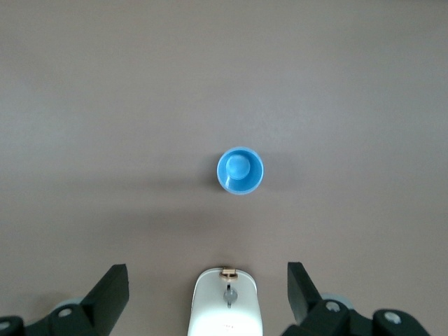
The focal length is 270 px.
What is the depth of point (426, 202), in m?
0.58
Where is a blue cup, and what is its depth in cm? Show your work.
Pixel: (240, 169)
Edges: (217, 170), (263, 170)
Size in the image = 263 - 217 = 46 px
Actual size ≈ 9.4 cm
Distance = focal length * actual size / size in the image = 270 * 9.4 / 46 = 55.2 cm
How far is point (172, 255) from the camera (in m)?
0.60
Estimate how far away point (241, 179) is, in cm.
57.7
